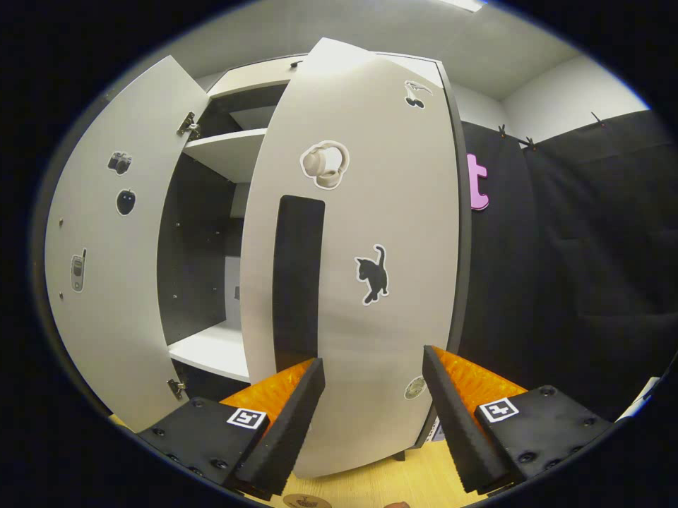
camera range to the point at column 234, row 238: 24.8 inches
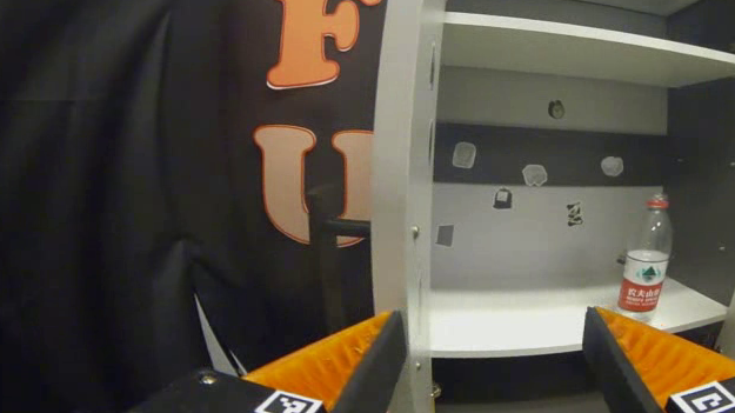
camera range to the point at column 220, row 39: 33.2 inches
